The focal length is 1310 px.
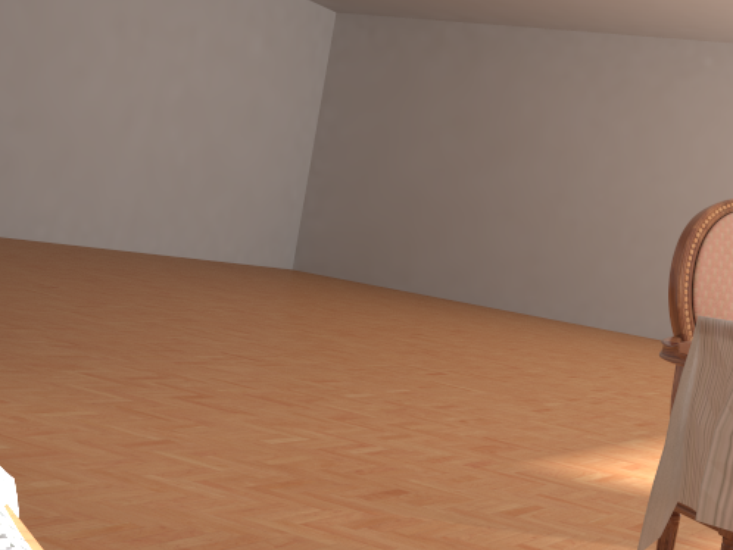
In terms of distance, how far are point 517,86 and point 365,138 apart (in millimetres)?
2522

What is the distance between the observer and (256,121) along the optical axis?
732 inches

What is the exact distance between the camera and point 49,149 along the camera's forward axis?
15142 millimetres

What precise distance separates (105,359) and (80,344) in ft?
1.37

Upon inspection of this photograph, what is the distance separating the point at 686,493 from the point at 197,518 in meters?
1.33

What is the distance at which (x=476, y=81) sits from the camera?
18.7 m

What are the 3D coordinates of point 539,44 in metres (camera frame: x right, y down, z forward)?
(2.44, -3.24, 18.26)

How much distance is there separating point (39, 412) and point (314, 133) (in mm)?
16066

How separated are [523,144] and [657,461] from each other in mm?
13220

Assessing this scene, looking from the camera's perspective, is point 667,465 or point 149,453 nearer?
point 667,465

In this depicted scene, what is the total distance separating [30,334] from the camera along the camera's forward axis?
6.08 metres

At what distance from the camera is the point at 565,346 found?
40.1ft

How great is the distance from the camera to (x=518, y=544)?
3348 millimetres

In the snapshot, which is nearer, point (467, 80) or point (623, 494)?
point (623, 494)

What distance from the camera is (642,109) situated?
57.4 ft

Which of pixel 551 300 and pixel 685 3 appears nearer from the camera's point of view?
pixel 685 3

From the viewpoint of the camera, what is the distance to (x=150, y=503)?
3.13 m

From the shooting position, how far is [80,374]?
16.6 feet

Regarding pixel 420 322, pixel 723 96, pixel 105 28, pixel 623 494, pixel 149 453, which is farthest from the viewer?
pixel 723 96

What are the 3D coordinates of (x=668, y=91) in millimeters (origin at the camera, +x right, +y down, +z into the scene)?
(4044, -2450, 17319)

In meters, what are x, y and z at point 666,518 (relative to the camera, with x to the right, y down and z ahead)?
(0.48, 0.39, 2.11)

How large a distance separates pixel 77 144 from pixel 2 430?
481 inches

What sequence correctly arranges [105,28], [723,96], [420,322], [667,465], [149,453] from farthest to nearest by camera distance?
[723,96], [105,28], [420,322], [149,453], [667,465]
